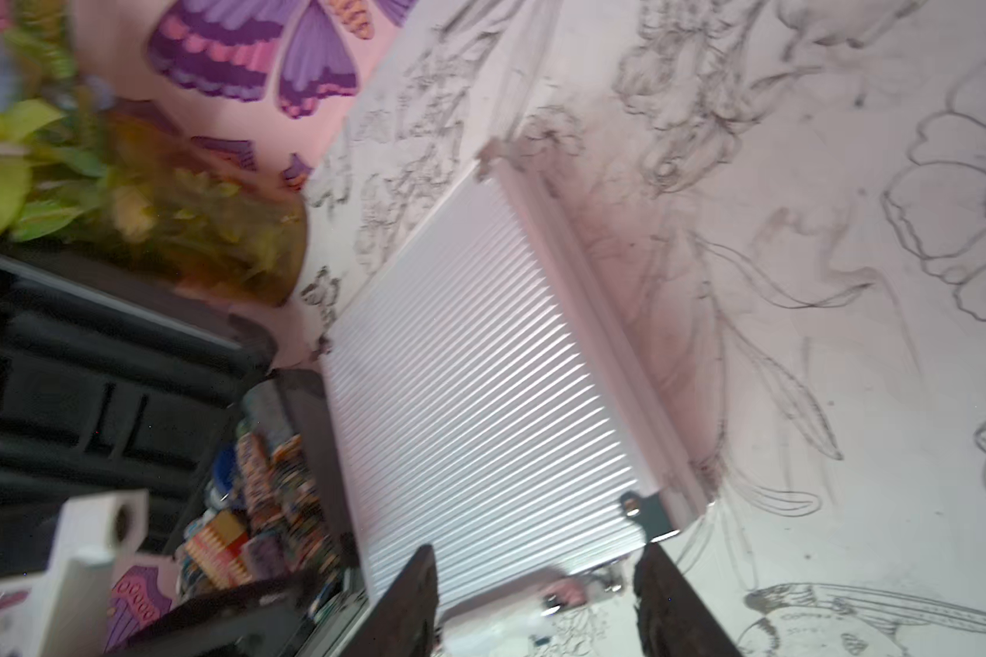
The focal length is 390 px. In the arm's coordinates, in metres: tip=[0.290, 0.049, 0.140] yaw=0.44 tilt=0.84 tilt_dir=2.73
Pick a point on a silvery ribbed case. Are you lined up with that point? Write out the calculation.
Silvery ribbed case: at (501, 421)
Going straight down, the gripper lands at: (646, 506)
Offset right in the picture ≈ -0.074 m
Offset up in the picture ≈ 0.027 m
Picture right, in the arm's axes = (cos(yaw), sin(yaw)) = (cos(0.44), sin(0.44)) = (0.905, 0.426)
Picture up, in the arm's axes = (-sin(yaw), cos(yaw)) = (-0.426, 0.905)
Move = offset right × picture right + offset up × picture up = -0.074 × (0.905, 0.426) + 0.027 × (-0.426, 0.905) = (-0.078, -0.007) m
New position = tip + move = (0.290, 0.049) + (-0.078, -0.007) = (0.212, 0.042) m
Length of the move = √((-0.078)² + (-0.007)²) = 0.078 m
Lined up (within 0.02 m)? 0.078 ≥ 0.02, so no
